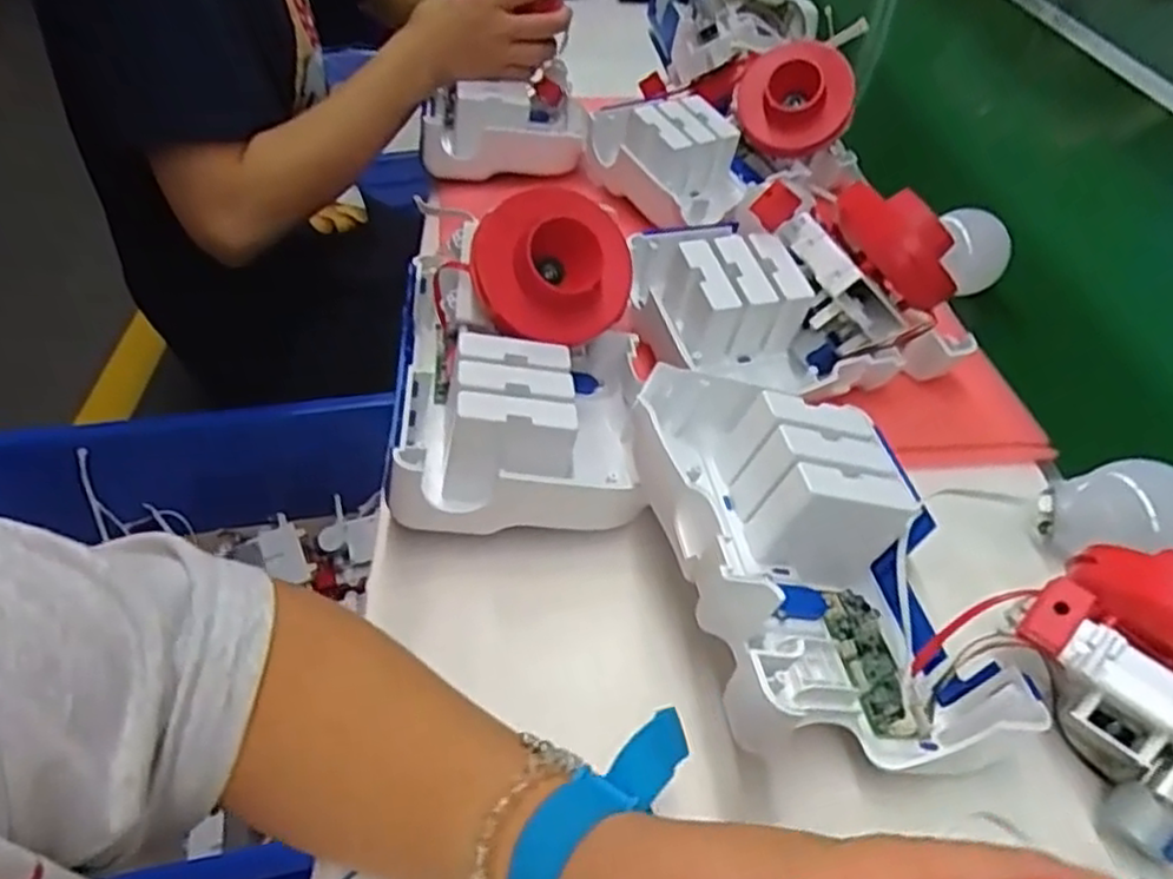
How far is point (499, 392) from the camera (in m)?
0.38
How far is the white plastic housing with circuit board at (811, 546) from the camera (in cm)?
36.3
